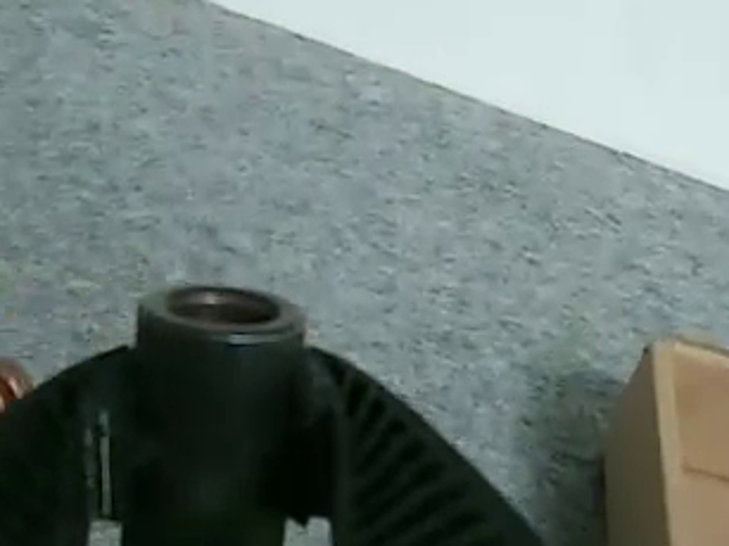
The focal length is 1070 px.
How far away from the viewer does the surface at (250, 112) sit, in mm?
The camera is 410 millimetres from the surface at (250, 112).
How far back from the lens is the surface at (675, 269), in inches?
15.9 inches.
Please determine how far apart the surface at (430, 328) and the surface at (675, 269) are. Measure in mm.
I get 116 millimetres.
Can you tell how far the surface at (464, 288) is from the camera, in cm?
It's about 35.8 centimetres away.
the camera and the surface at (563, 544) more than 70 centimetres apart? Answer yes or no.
No
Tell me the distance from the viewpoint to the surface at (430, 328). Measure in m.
0.336 metres, roughly.
